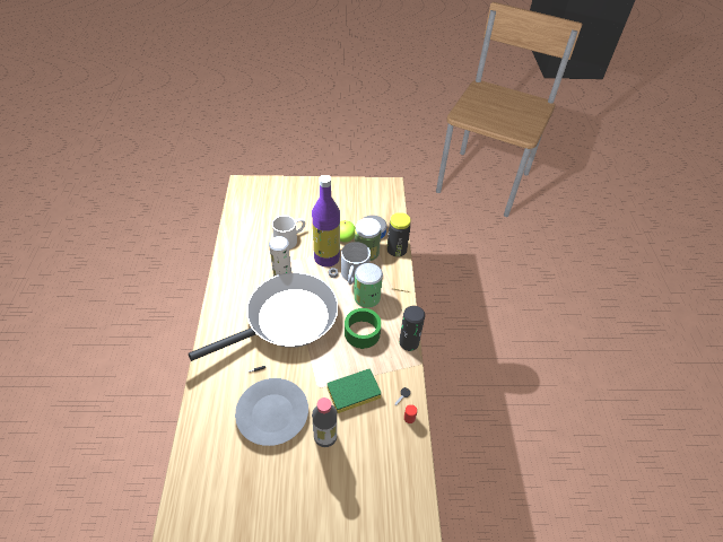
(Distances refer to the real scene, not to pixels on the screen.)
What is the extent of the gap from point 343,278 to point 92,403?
3.941 ft

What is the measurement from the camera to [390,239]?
1.558m

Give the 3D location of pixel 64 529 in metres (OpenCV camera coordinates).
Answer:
(-0.972, 0.846, 1.758)

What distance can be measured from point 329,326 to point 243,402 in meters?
0.282

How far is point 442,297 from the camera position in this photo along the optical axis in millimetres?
2432

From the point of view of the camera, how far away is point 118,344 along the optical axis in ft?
7.264

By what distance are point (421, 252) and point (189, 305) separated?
3.632 ft

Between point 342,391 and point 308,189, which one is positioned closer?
point 342,391

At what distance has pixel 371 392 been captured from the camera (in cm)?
128.3

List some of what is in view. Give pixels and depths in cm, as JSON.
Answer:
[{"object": "bottle", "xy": [325, 226], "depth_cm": 143.9}, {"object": "sponge", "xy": [354, 391], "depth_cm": 128.3}, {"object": "mug", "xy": [355, 255], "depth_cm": 155.9}]

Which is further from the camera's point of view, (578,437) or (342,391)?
(578,437)

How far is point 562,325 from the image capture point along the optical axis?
2353mm

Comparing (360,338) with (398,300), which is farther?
(398,300)

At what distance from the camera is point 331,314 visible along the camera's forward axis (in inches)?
56.41

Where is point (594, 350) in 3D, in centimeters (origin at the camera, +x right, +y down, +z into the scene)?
(99.0, 33.8, 227.5)

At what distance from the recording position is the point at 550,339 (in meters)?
2.305

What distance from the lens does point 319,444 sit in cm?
121.4

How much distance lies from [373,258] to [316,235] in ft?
0.638
